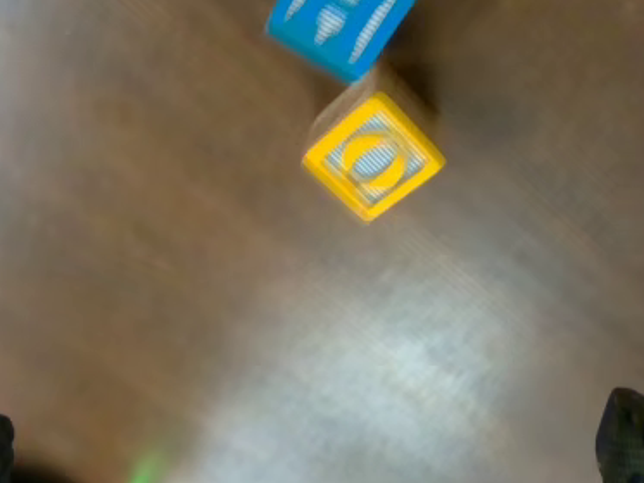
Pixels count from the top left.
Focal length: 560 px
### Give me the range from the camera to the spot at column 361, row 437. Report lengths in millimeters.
Approximately 286 mm.

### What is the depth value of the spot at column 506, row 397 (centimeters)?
It's about 25.8 cm away.

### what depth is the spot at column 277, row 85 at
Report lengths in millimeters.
I'd say 187 mm.

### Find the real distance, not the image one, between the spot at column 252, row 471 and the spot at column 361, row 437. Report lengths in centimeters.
About 7.4 cm.

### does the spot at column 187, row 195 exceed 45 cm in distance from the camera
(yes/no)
no

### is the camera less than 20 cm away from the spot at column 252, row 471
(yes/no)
no

